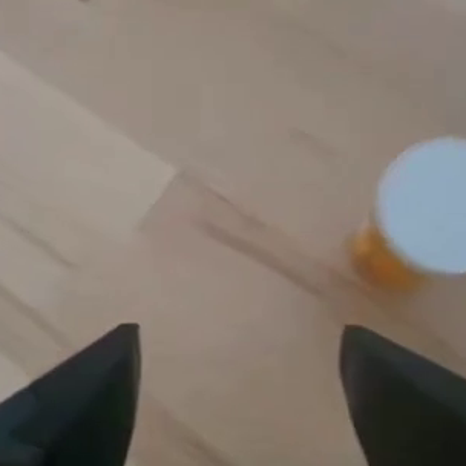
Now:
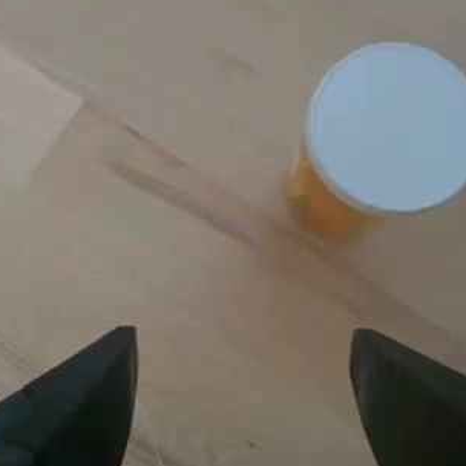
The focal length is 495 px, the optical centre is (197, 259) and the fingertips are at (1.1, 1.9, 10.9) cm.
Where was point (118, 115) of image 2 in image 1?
[208, 183]
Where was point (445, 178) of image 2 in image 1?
out of view
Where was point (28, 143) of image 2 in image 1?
[130, 205]
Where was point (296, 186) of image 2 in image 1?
[362, 246]
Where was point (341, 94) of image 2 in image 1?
[405, 180]
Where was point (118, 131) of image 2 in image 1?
[208, 196]
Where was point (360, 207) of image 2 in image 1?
[416, 267]
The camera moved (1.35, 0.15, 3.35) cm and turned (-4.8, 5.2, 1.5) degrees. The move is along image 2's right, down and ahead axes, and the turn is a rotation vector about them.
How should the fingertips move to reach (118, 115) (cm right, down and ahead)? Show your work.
Same point in image 1: (208, 183)
Lens distortion: small
With the camera's turn undone = (208, 183) rotated by (4.8, -5.2, -1.5) degrees = (160, 140)
Disparity in x = 160 - 118 = 42 px
Pixels from centre = 160 - 197 = -37 px
Depth = (focal length · move right - pixels from centre · move ahead) / disparity = (495 · 1.35 - (-37) · 3.35) / 42 = (668.25 - (-123.95)) / 42 = 792.2 / 42 = 18.9 cm
Right of the camera = (x - centre x) · depth / focal length = (118 - 197) · 18.9 / 495 = -3.0 cm
Down from the camera = (y - centre y) · depth / focal length = (115 - 259) · 18.9 / 495 = -5.5 cm
From the fingertips = (right, down, depth) - fingertips = (-3.0, -5.5, 18.9) - (1.1, 1.9, 10.9) = (-4.1, -7.4, 8.0) cm
Between the fingers? no
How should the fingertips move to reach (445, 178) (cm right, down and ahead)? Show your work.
Same point in image 1: out of view, so can't triangulate
Depth ≈ 12.0 cm
Right of the camera = (x - centre x) · depth / focal length = (445 - 197) · 12.0 / 495 = 6.0 cm
Down from the camera = (y - centre y) · depth / focal length = (178 - 259) · 12.0 / 495 = -2.0 cm
From the fingertips = (right, down, depth) - fingertips = (6.0, -2.0, 12.0) - (1.1, 1.9, 10.9) = (4.9, -3.9, 1.1) cm
Between the fingers? no
